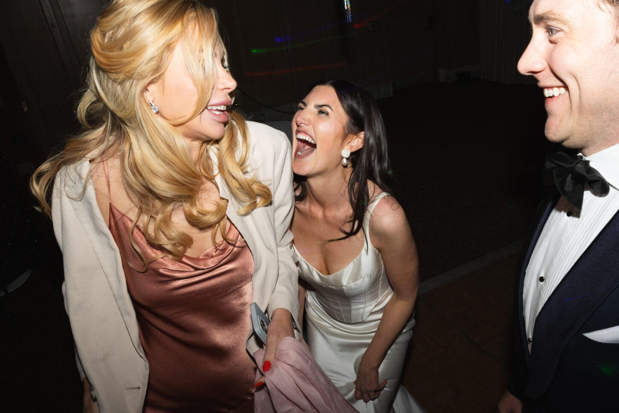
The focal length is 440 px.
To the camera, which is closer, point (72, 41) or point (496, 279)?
point (496, 279)

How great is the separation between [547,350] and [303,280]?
1.37 meters

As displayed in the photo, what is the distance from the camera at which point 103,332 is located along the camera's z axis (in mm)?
1657

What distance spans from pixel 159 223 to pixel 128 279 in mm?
253

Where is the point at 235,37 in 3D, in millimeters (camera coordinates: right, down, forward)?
(-1421, -3364, 9169)

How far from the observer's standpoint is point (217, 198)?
1795 millimetres

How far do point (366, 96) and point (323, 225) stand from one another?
0.65 meters

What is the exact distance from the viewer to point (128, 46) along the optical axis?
5.05ft

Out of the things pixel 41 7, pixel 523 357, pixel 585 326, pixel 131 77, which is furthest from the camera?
pixel 41 7

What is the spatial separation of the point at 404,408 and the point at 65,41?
8.65 meters

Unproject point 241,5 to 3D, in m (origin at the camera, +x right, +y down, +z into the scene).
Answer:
(-1.30, -3.97, 9.10)

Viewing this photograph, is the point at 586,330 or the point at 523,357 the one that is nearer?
the point at 586,330

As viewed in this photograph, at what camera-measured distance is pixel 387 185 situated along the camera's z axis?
208 cm

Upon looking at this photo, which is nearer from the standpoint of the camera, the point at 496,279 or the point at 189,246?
the point at 189,246

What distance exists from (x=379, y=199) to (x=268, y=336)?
0.76 m

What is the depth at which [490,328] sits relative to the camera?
3263 millimetres

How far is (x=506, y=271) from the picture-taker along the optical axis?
12.7 ft

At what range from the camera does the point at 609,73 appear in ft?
3.20

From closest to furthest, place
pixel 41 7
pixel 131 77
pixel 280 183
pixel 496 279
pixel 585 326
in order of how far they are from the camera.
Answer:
pixel 585 326, pixel 131 77, pixel 280 183, pixel 496 279, pixel 41 7

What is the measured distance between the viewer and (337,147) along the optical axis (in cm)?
201

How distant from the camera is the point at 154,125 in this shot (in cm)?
165

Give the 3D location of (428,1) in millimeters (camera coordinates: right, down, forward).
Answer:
(2936, -4993, 10657)

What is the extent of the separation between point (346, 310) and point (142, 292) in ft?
3.06
